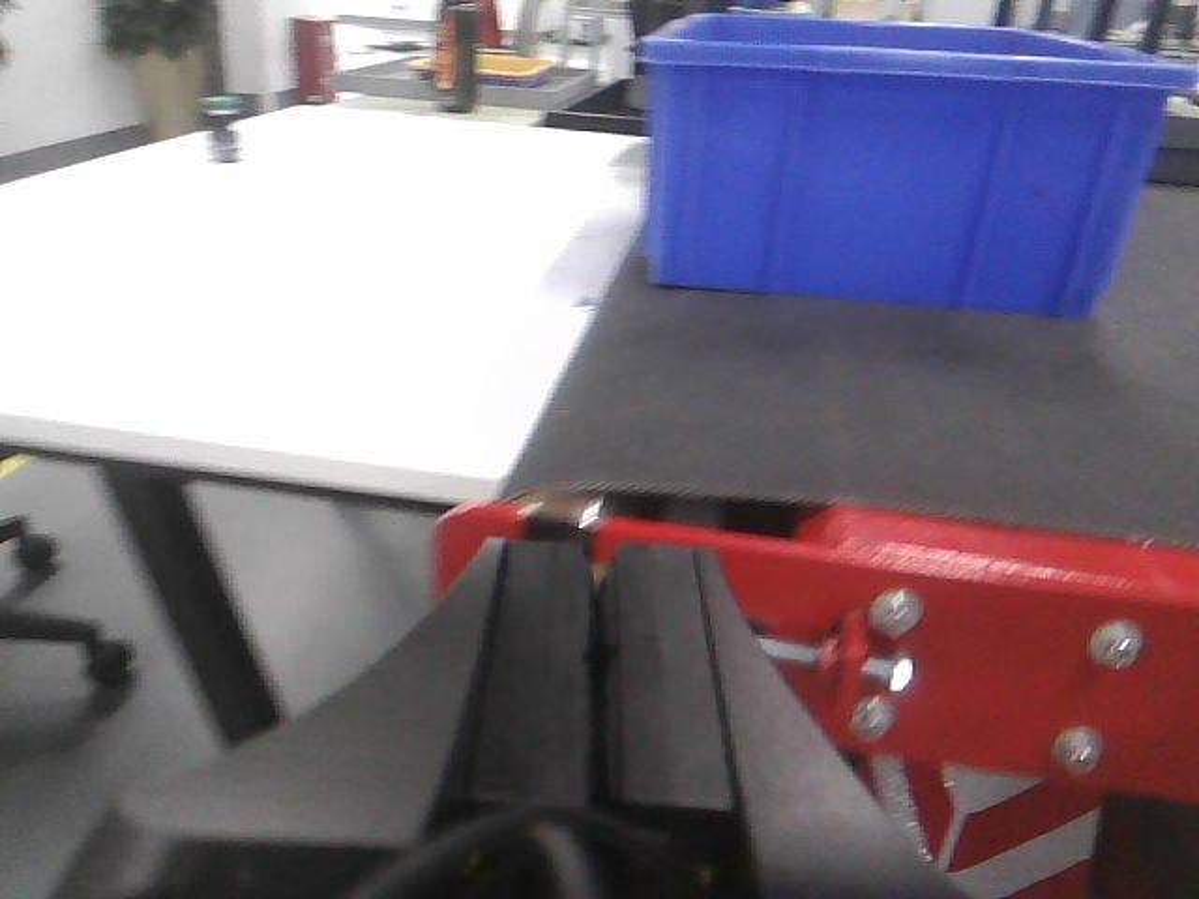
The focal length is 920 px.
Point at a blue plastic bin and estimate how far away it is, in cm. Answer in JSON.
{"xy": [872, 160], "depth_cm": 62.1}
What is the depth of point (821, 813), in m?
0.071
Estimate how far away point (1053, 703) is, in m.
0.357
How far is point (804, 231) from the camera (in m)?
0.653
